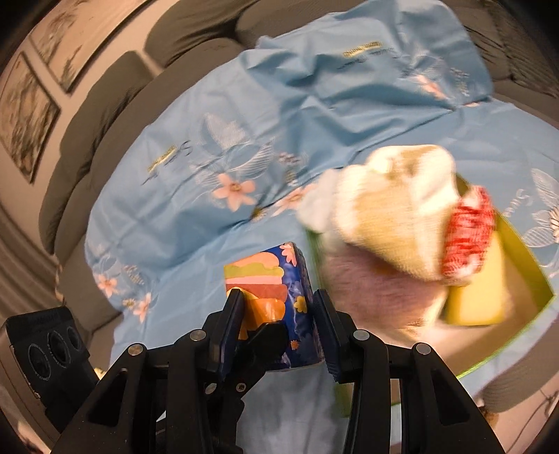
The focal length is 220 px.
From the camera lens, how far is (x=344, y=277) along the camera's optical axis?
0.191m

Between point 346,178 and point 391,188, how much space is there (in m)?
0.054

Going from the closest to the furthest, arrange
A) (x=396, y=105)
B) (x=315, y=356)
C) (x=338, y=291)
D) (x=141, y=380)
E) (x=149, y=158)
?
(x=141, y=380) < (x=315, y=356) < (x=338, y=291) < (x=396, y=105) < (x=149, y=158)

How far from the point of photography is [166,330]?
413 millimetres

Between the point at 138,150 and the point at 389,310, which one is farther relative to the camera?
the point at 138,150

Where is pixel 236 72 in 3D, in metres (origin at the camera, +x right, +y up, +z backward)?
(-0.086, 0.343, -0.342)

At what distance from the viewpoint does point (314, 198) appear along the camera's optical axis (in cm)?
24.3

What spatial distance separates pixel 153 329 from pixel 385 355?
55.4 centimetres

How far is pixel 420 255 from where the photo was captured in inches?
5.09

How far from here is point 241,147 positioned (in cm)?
39.9

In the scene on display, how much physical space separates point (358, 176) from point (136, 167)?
1.733 ft

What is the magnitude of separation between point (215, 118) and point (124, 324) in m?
0.687

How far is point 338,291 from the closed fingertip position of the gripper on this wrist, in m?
0.086

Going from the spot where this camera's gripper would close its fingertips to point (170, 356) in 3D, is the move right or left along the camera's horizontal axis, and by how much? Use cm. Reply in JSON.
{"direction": "left", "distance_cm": 3.9}

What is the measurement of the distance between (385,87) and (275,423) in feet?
1.963

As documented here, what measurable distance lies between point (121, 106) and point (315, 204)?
76.1cm

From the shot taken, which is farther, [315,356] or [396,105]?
[396,105]

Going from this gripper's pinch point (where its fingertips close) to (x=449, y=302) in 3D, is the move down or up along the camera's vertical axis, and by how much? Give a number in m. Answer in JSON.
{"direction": "down", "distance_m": 0.021}

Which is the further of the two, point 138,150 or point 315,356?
point 138,150

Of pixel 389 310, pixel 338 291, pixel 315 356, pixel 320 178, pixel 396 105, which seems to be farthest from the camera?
pixel 396 105

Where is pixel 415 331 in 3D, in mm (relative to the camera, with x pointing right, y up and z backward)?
(120, -81, -147)

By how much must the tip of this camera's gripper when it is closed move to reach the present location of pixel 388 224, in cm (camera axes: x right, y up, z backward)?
(7.7, 4.7, -0.8)

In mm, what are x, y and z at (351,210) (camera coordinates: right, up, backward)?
(57, 22, -159)

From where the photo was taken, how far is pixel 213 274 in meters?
0.440

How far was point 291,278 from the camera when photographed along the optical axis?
113 millimetres

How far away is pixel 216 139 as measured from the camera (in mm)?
401

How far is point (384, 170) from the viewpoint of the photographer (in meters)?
0.189
